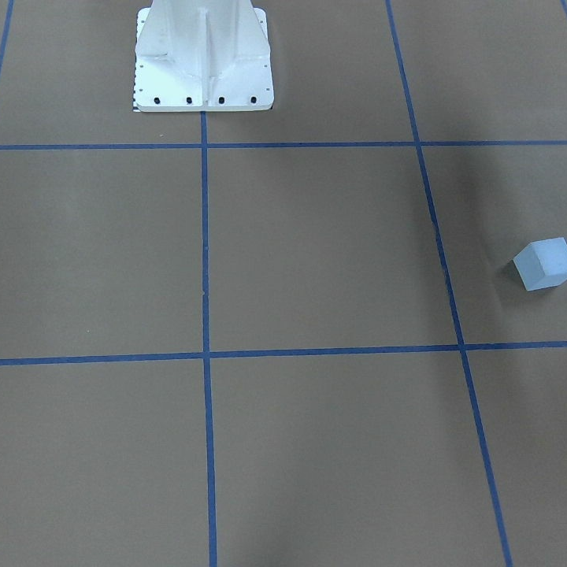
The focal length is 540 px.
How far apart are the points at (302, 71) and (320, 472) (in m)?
0.759
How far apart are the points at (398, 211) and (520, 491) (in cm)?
48.0
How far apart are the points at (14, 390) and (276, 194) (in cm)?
53.2
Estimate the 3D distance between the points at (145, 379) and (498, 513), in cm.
53.6
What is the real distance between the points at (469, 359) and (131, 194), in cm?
62.3
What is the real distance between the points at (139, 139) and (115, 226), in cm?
19.0
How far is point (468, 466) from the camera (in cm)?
78.2
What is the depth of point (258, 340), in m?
0.848
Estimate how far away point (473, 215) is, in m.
0.965
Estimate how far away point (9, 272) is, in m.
0.876
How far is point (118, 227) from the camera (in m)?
0.916
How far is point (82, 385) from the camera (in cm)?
80.8
